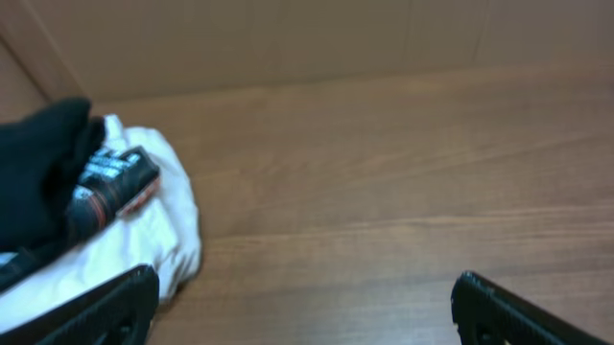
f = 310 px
(1) How far does point column 410, row 22 lie from the point of view of this shot?
Solution: roughly 581 millimeters
(2) Tell me the distance from the viewpoint to point column 89, row 85.
Solution: roughly 645 millimeters
(3) What depth does the camera see point column 499, row 177 at?
Solution: roughly 412 millimeters
(4) What's the spatial distance between point column 89, row 85 and point column 410, row 22?
Solution: roughly 659 millimeters
